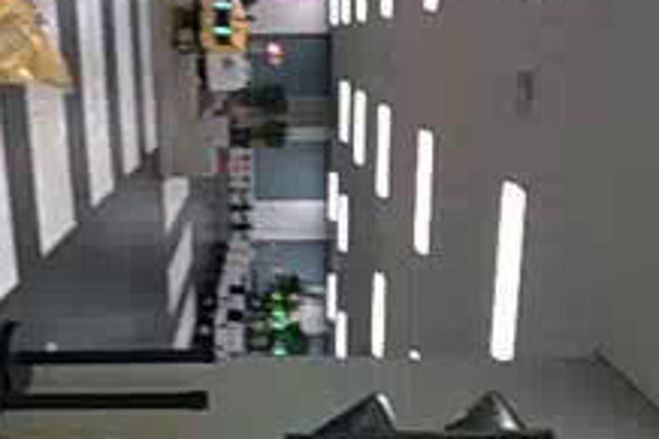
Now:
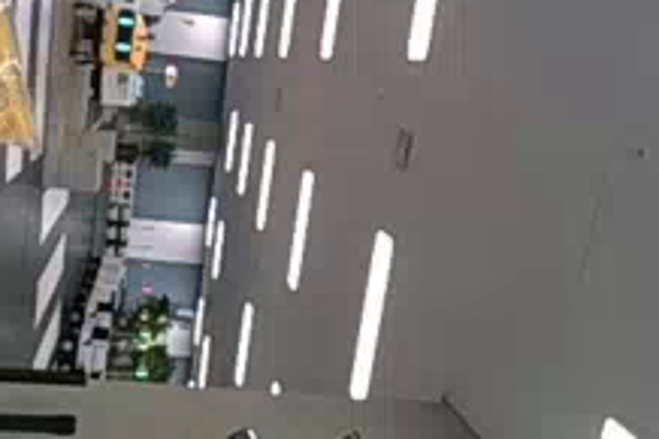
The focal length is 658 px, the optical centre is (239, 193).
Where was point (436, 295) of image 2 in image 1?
[578, 243]
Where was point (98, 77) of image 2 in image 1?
[203, 64]
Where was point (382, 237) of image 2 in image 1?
[510, 189]
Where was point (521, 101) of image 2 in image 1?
[655, 16]
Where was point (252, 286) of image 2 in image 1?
[380, 255]
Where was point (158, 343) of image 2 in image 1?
[293, 321]
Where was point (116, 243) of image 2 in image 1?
[241, 227]
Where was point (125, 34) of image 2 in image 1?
[223, 18]
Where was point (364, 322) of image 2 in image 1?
[500, 280]
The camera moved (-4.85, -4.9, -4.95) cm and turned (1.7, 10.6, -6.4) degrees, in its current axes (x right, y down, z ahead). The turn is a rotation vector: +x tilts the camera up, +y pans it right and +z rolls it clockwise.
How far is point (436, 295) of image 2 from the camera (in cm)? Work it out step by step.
Match in image 1: (578, 243)
Lens distortion: small
Corrected for the turn = (578, 243) rotated by (-1.7, -10.6, 6.4) degrees = (429, 287)
Disparity in y = 287 - 295 = -8 px, too small to triangulate
Depth: about 361.4 cm
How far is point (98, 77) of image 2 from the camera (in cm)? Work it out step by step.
Match in image 1: (203, 64)
Lens distortion: small
Corrected for the turn = (203, 64) rotated by (-1.7, -10.6, 6.4) degrees = (93, 71)
Disparity in y = 71 - 77 = -6 px, too small to triangulate
Depth: about 872.4 cm
